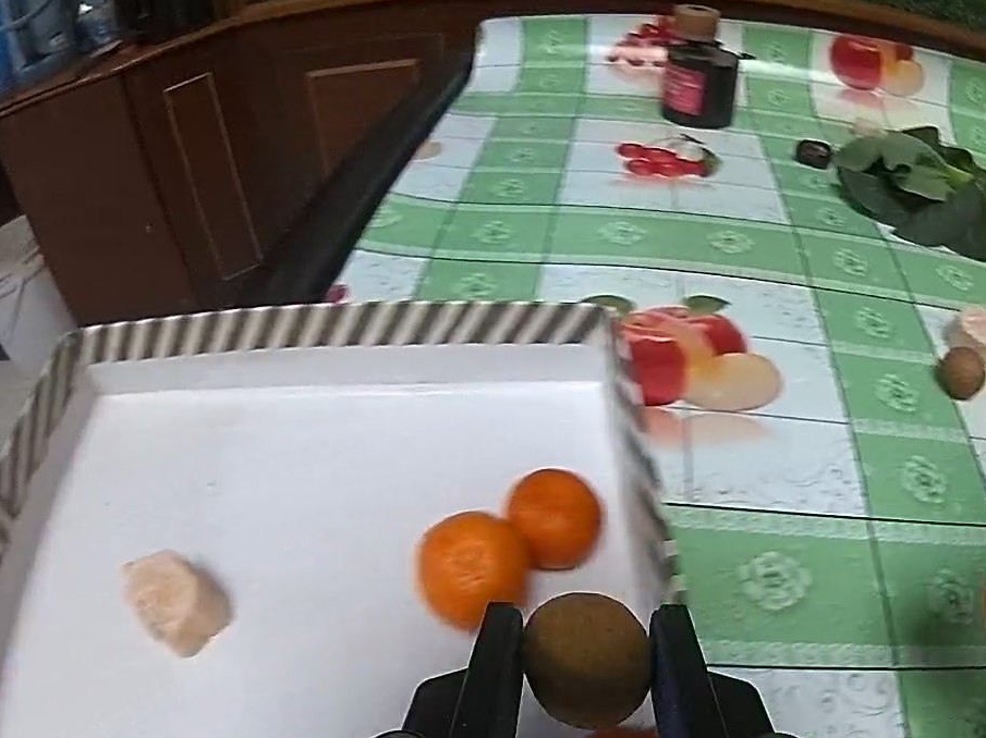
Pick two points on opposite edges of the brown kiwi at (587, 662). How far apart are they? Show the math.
True size ≈ 2.4 cm
Endpoints: (587, 593), (587, 729)
Size in the image = 729 - 593 = 136 px
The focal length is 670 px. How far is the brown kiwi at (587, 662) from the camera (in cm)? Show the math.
Distance from the camera = focal length × true size / size in the image = 670 × 2.4 / 136 = 11.8 cm
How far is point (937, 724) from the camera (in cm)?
17.7
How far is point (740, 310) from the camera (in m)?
0.302
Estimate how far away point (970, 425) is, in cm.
26.0
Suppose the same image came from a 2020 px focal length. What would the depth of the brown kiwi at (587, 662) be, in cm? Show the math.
Distance from the camera = focal length × true size / size in the image = 2020 × 2.4 / 136 = 35.6 cm
